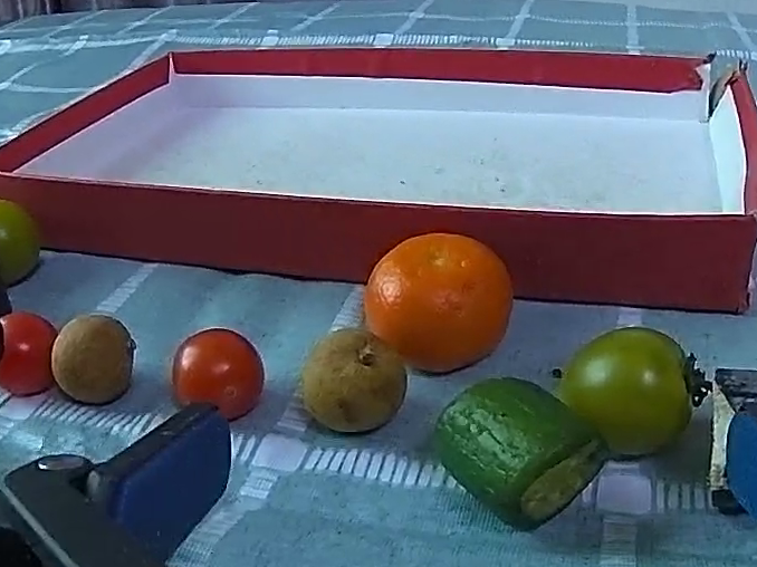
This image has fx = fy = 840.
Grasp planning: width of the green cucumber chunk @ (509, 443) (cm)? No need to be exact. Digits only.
4
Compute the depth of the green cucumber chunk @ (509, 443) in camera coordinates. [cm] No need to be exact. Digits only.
18
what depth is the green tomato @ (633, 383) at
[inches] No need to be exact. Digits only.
8
